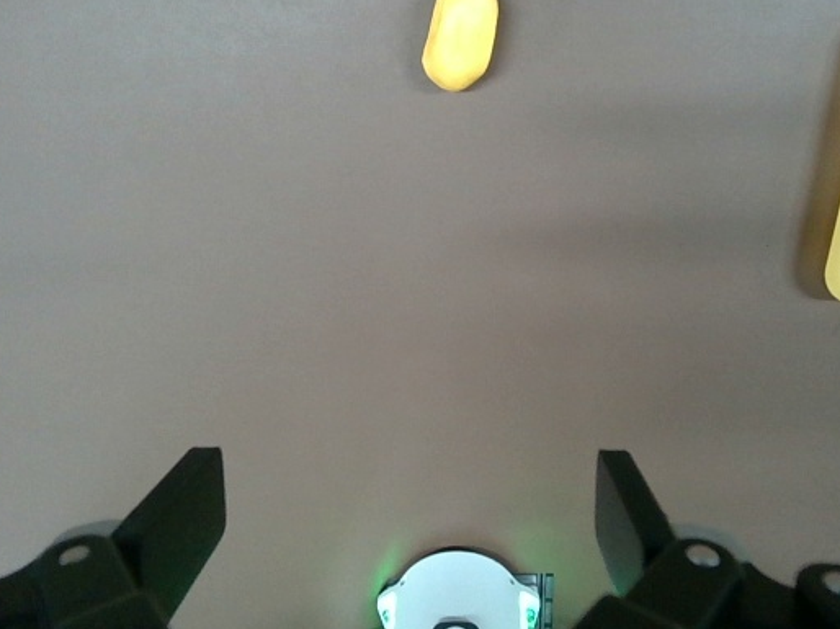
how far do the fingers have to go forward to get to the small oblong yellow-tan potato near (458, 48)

Still 36.6 centimetres.

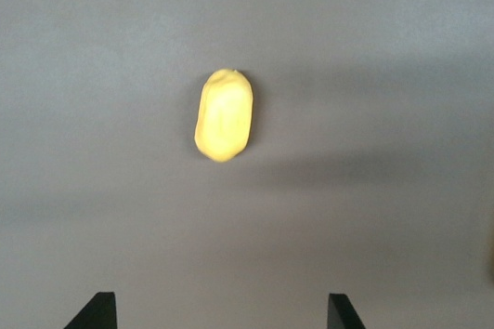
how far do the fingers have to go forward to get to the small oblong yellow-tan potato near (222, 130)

Still 19.9 centimetres.

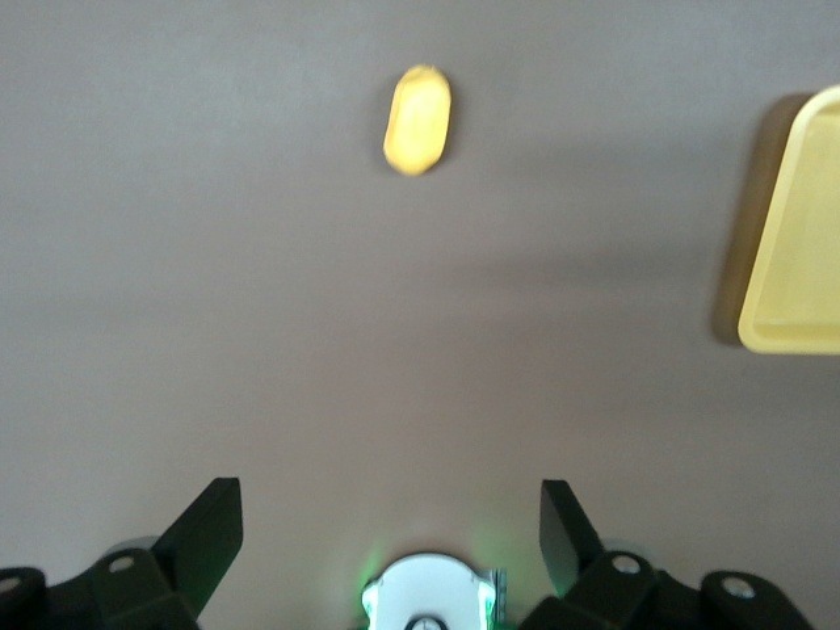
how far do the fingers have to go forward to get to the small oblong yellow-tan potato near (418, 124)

Still 30.5 centimetres.

